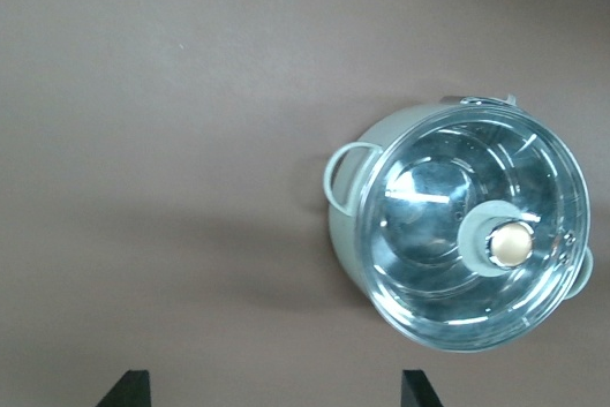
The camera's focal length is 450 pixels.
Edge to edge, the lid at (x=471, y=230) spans 245 mm.
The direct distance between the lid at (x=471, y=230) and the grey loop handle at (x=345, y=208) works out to 116 mm.
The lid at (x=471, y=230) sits 395 mm from the camera.
